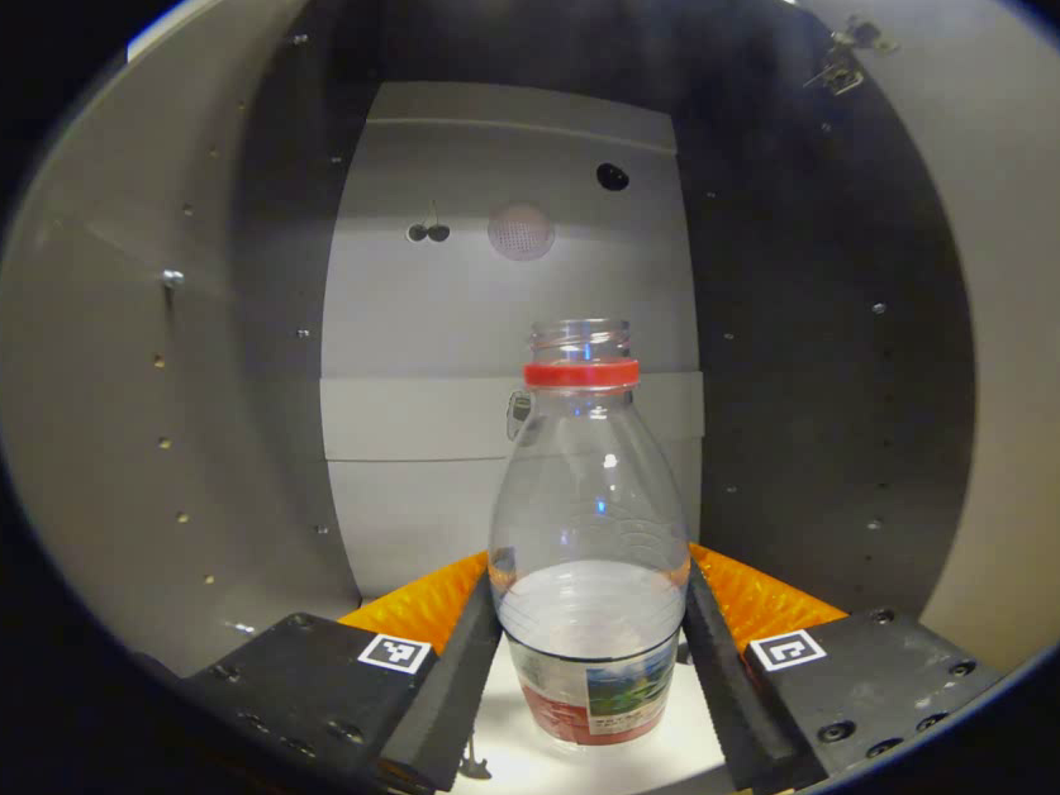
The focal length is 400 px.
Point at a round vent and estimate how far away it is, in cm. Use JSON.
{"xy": [522, 229], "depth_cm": 35.2}
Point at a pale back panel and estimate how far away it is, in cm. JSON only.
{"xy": [502, 301], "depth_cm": 34.0}
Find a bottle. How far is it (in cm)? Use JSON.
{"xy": [590, 555], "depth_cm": 9.2}
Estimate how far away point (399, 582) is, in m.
0.28
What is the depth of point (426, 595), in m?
0.10
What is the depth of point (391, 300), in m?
0.31
